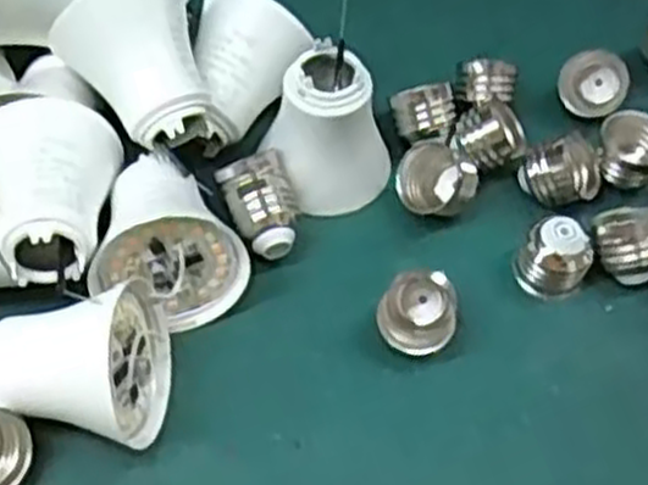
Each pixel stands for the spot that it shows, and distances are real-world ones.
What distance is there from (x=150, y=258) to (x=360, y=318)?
3.11 inches

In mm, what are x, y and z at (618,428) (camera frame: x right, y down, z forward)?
(100, 63, 331)

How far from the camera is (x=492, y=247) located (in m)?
0.37

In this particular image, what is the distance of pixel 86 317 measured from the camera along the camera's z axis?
11.62 inches

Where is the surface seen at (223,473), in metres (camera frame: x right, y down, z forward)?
(-0.033, 0.075, 0.318)

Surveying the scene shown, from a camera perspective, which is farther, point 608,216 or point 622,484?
point 608,216

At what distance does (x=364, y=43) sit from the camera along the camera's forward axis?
0.44 meters

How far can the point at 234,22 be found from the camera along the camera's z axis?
374 millimetres

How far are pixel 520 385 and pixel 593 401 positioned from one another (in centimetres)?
2.5

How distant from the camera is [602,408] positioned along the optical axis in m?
0.33

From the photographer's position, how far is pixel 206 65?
1.219 feet

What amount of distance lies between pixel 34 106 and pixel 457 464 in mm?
188

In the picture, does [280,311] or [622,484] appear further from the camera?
[280,311]

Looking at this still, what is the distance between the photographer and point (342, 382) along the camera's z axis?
33.8cm

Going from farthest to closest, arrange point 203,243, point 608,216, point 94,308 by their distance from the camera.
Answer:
point 608,216
point 203,243
point 94,308

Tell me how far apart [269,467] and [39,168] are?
0.406 feet

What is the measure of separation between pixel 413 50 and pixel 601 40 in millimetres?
83

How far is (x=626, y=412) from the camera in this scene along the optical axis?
33.4cm

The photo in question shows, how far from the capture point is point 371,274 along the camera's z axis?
0.36 m

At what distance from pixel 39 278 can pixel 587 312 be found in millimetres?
193

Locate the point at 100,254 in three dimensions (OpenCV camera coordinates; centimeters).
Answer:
(-7.3, 0.4, 32.0)

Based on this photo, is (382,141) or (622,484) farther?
(382,141)

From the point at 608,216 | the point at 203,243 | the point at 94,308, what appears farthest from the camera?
the point at 608,216
